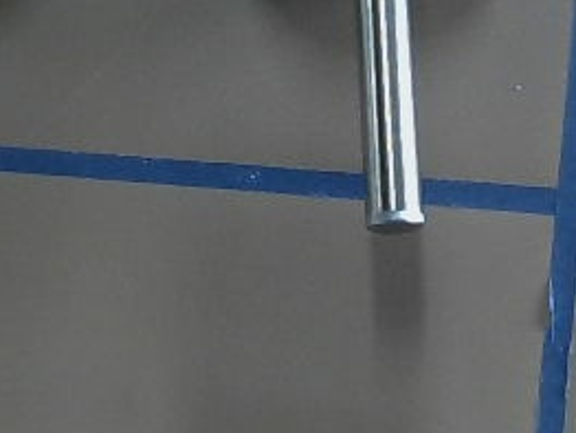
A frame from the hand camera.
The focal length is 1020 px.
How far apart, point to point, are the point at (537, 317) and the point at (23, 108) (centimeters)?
21.4 cm.
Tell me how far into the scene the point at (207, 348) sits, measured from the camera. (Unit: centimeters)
38.6 cm.
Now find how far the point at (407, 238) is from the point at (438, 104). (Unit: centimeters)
5.1 cm.
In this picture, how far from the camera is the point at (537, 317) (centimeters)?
36.3 cm.
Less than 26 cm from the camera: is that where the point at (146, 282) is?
Nope.
